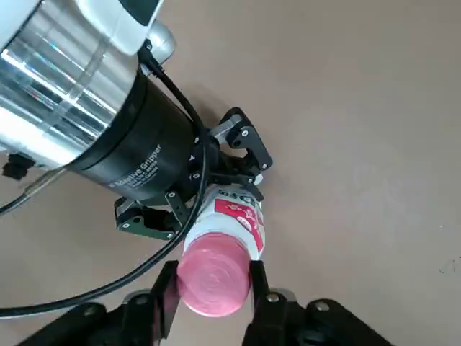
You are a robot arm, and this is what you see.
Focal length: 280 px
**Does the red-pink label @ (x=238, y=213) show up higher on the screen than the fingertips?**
Yes.

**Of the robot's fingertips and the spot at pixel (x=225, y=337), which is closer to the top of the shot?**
The robot's fingertips.

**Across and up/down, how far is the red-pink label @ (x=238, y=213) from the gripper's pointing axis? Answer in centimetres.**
1.3 centimetres to the right / 2.3 centimetres up.

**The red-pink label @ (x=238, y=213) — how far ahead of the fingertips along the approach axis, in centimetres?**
3.8 centimetres.

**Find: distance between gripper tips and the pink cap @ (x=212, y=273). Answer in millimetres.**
16 millimetres.

